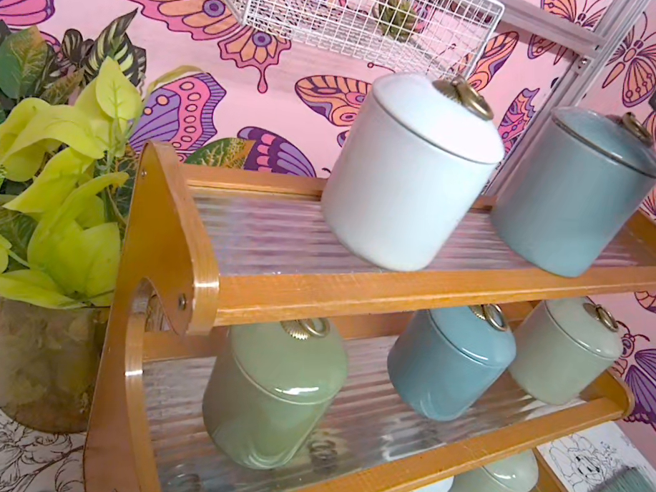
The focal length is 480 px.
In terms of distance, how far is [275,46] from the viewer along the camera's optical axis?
1.983ft

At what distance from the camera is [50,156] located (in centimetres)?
28.0

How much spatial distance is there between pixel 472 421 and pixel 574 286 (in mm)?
141

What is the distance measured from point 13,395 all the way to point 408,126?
39.3 centimetres

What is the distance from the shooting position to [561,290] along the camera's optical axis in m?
0.327

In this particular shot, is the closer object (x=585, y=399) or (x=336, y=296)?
(x=336, y=296)

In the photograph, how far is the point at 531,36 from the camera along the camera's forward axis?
0.763 m

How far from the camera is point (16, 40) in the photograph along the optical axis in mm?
346

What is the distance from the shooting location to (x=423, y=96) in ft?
0.744

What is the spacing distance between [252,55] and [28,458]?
1.535 ft

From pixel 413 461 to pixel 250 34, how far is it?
47.5 cm

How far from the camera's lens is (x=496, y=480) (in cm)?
45.7

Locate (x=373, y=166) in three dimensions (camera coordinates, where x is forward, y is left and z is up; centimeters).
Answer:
(23.3, -2.1, 3.6)

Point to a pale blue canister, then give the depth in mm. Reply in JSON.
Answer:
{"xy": [569, 192], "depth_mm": 307}

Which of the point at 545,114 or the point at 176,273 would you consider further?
the point at 545,114

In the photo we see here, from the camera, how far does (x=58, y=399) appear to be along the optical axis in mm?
414

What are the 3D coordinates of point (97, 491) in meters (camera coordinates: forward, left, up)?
(0.336, 0.166, -0.165)

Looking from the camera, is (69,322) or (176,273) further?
(69,322)
